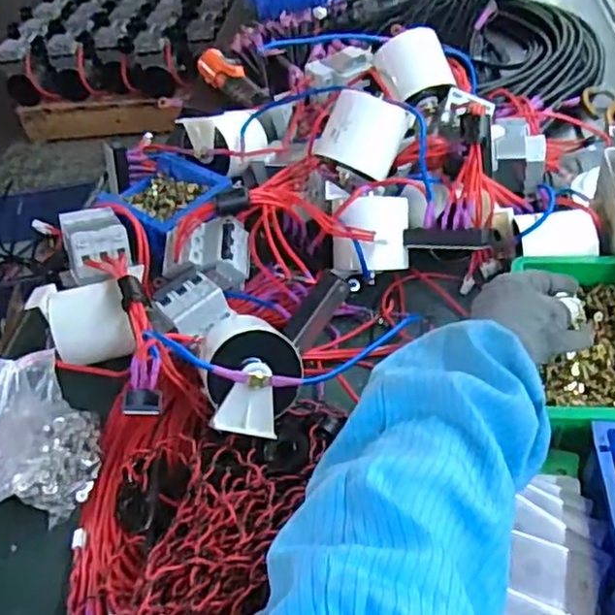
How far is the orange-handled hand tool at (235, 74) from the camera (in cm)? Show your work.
Edge pixels: (199, 57), (266, 102)
Physical span parallel to the image plane ≈ 12.7 cm
Apparent span = sqrt((266 - 199)^2 + (102 - 57)^2) = 81 px
Focal length ≈ 650 px
Distance = focal length * physical span / apparent span = 650 * 12.7 / 81 = 101.9 cm
